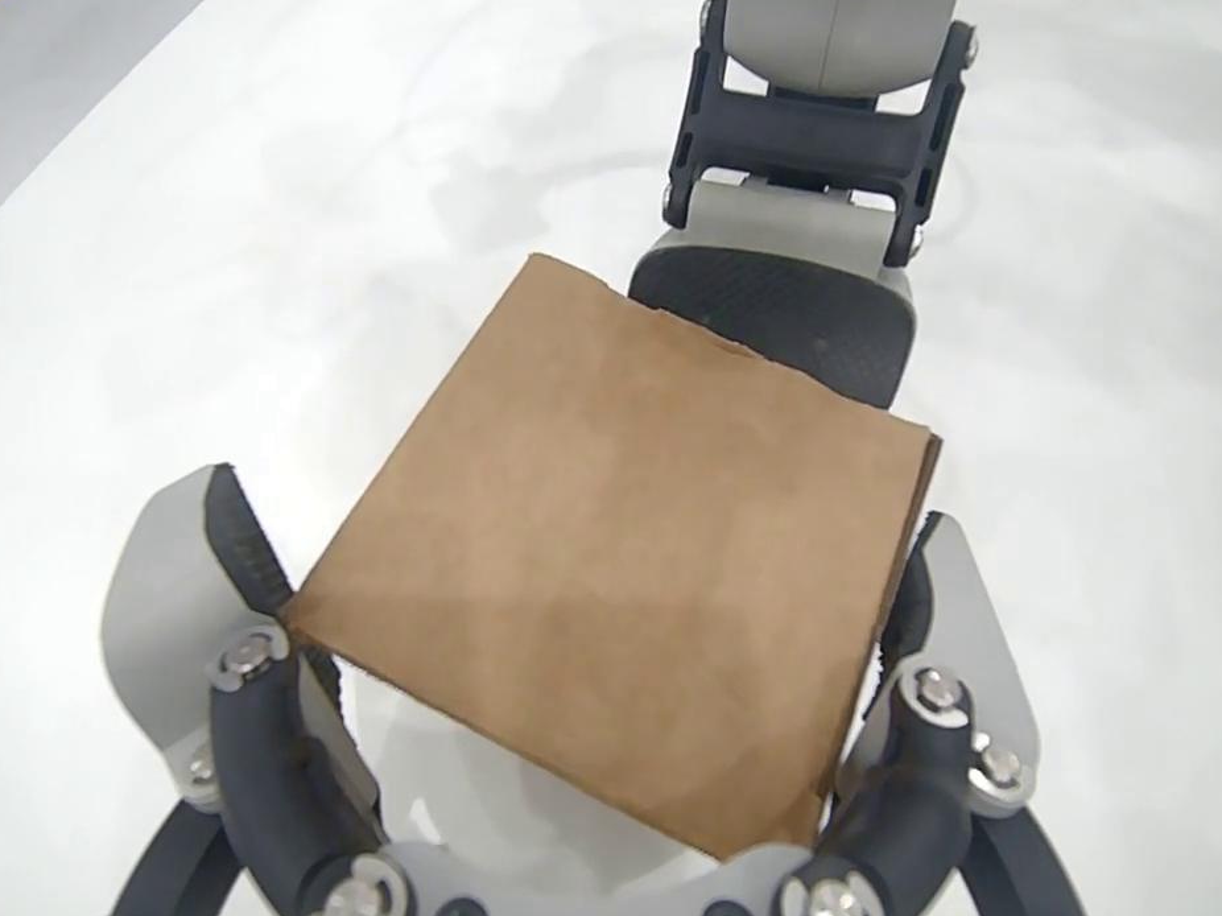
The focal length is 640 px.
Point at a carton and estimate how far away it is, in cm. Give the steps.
Pixel: (614, 568)
Endpoints: (395, 449), (867, 664)
Apparent size = √((867 - 395)² + (664 - 449)²) = 519 px
True size ≈ 8.0 cm
Distance = focal length × true size / apparent size = 640 × 8.0 / 519 = 9.9 cm
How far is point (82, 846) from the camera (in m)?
0.142
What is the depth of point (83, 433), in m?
0.186
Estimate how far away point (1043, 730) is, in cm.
17.0
